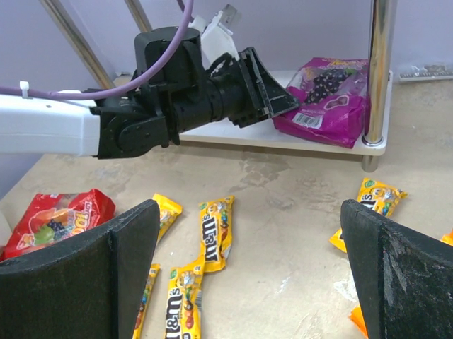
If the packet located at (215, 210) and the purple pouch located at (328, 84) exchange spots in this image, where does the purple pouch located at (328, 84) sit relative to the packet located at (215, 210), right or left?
left
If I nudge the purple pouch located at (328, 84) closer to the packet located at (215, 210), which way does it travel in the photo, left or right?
left
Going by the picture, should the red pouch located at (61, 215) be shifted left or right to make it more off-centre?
left
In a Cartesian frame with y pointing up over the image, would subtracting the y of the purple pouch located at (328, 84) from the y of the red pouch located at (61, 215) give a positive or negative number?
negative
